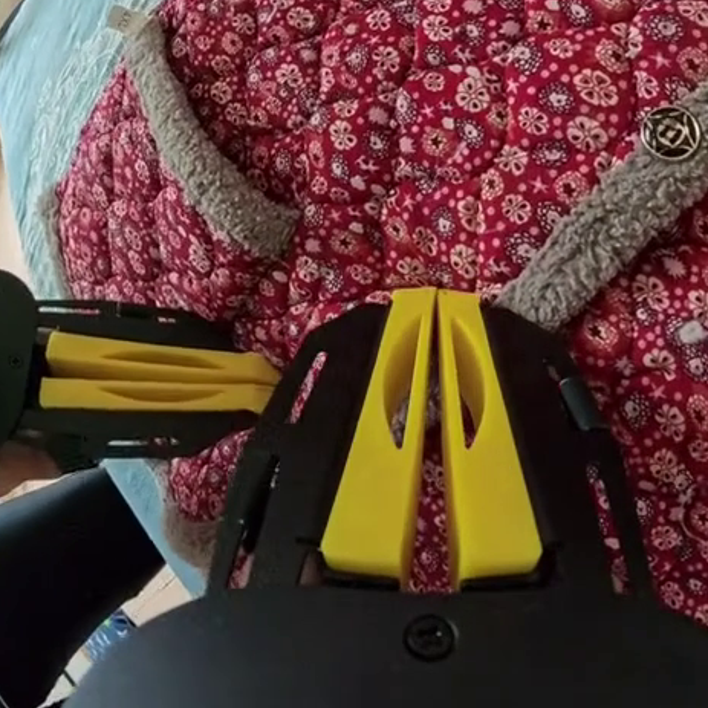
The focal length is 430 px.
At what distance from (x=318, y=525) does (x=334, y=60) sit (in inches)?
8.88

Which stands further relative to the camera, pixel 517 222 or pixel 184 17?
pixel 184 17

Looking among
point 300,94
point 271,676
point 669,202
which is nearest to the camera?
point 271,676

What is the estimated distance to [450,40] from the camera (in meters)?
0.169

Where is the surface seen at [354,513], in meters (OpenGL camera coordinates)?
(-0.001, -0.026, -0.069)

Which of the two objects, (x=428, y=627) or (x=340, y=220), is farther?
(x=340, y=220)

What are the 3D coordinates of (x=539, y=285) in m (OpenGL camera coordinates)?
(0.077, 0.028, -0.167)

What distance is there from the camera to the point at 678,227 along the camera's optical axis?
0.143 meters

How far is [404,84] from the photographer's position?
185mm

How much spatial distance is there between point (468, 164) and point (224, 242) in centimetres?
13.9

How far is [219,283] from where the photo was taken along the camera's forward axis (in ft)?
0.804

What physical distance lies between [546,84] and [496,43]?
34 millimetres

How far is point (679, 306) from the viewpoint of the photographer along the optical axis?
0.147 metres

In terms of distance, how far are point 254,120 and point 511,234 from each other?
6.49 inches

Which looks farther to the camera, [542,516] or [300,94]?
[300,94]

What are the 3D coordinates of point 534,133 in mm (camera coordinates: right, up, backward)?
(77, 96, -160)

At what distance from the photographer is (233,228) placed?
227mm

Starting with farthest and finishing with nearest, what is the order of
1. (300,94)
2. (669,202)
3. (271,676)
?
(300,94), (669,202), (271,676)

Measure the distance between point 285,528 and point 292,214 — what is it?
189 millimetres

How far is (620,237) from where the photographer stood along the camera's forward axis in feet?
0.481

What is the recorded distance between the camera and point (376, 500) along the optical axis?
70mm

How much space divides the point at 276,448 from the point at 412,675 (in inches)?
1.82

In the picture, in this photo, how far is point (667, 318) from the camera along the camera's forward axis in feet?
0.494
